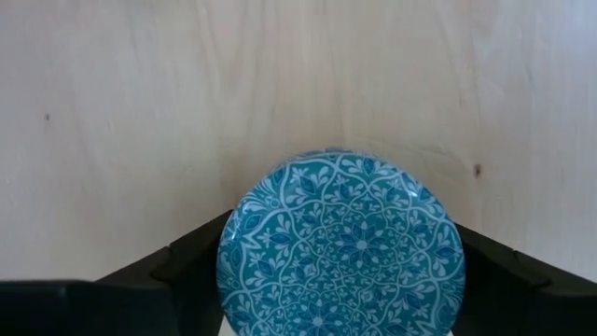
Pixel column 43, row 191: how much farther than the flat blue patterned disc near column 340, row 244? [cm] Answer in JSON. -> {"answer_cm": 4.2}
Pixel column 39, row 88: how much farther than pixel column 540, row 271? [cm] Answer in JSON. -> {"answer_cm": 4.4}
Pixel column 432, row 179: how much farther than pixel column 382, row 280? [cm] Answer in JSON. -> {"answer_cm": 3.7}
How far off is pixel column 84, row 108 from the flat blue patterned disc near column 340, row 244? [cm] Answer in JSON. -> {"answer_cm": 10.4}
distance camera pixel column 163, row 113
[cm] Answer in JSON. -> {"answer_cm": 10.8}
